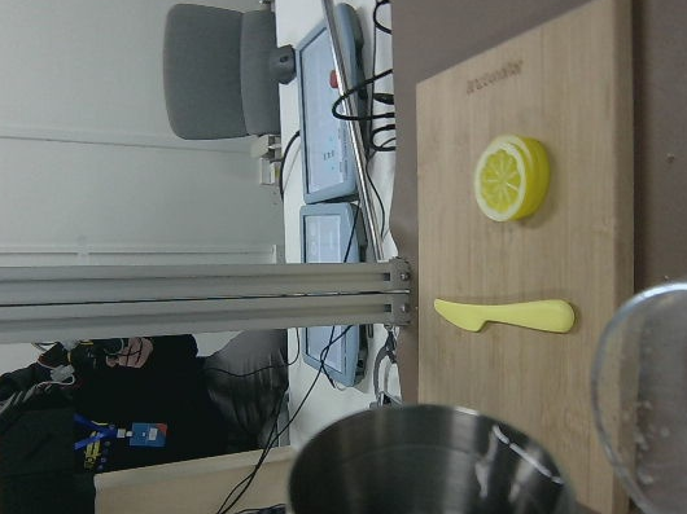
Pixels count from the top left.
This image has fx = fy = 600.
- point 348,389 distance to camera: 1037 millimeters
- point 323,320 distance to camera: 591 millimeters
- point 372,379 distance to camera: 916 millimeters
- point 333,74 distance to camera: 952 millimeters
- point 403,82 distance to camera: 644 millimeters
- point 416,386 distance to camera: 618 millimeters
